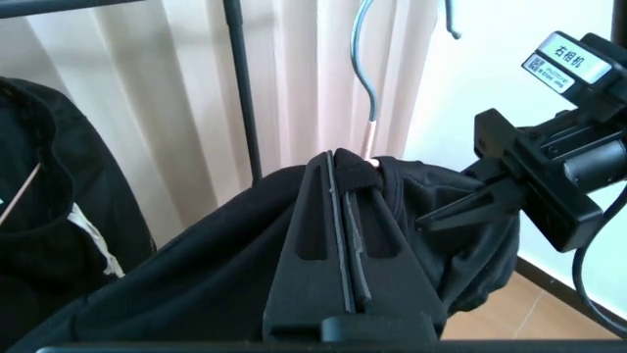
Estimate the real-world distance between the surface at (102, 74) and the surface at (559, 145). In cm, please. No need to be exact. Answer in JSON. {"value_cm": 70}
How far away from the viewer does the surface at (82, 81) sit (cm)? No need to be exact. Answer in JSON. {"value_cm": 58}
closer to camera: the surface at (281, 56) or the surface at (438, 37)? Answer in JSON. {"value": "surface at (281, 56)"}
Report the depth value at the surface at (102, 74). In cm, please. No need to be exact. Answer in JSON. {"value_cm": 59}
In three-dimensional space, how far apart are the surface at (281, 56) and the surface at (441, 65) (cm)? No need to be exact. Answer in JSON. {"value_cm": 71}
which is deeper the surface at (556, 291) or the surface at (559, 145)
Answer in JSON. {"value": "surface at (556, 291)"}
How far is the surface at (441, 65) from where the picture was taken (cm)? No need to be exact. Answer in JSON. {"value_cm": 119}
